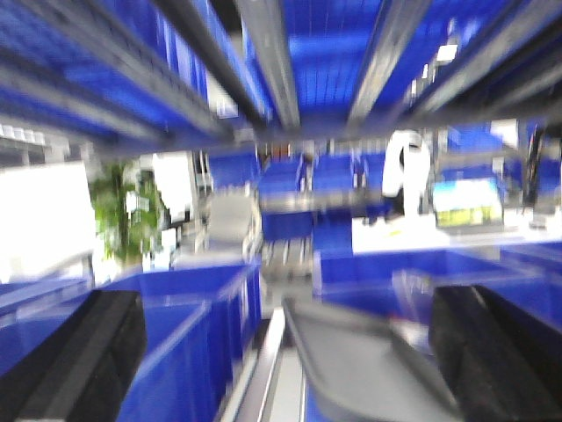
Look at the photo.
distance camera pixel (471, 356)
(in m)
0.099
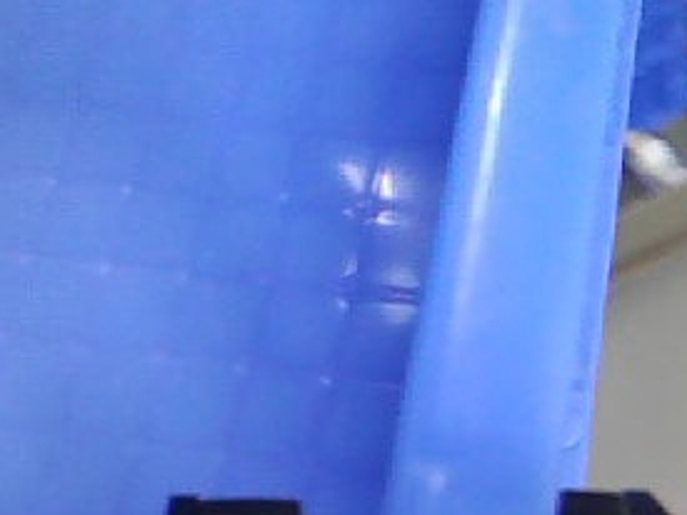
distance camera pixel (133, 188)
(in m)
0.318
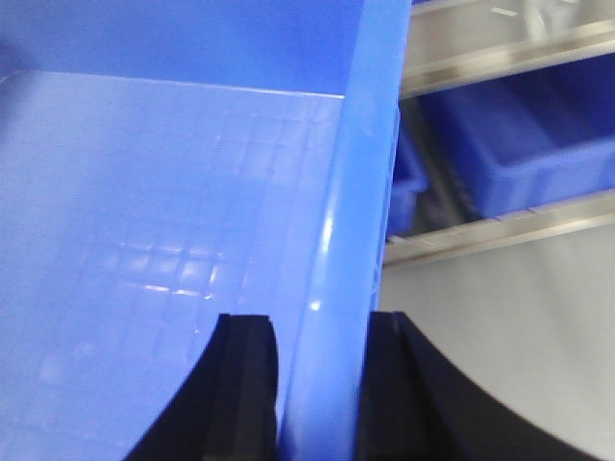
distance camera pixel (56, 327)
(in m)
0.282
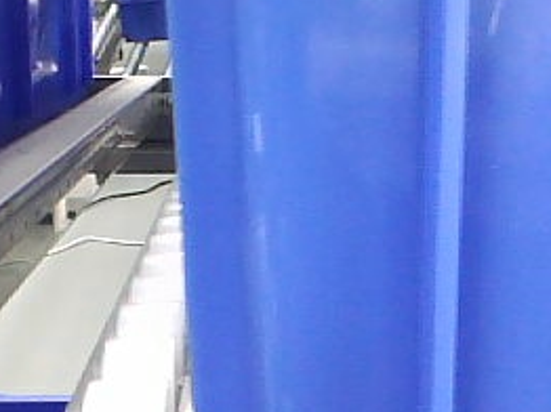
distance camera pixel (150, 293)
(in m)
0.384
